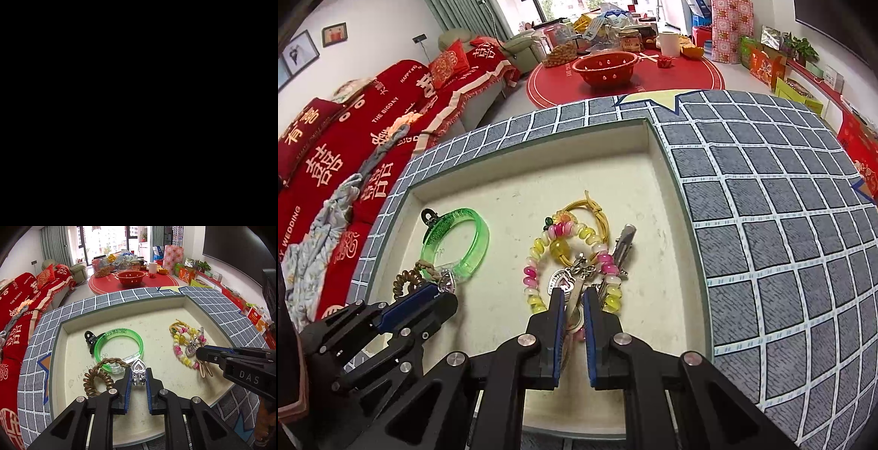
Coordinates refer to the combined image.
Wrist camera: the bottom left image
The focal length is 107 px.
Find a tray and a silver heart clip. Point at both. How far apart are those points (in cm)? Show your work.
Tray: pixel (120, 312), depth ≈ 20.5 cm
Silver heart clip: pixel (138, 372), depth ≈ 11.9 cm
Offset in the image plane ≈ 10.3 cm
Depth offset = 20.5 − 11.9 = 8.6 cm
Distance = √(offset in the image plane² + depth offset²) = √(10.3² + 8.6²) = 13.4 cm
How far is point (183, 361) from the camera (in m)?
0.15
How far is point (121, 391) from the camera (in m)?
0.08
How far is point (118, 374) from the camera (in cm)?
14.1
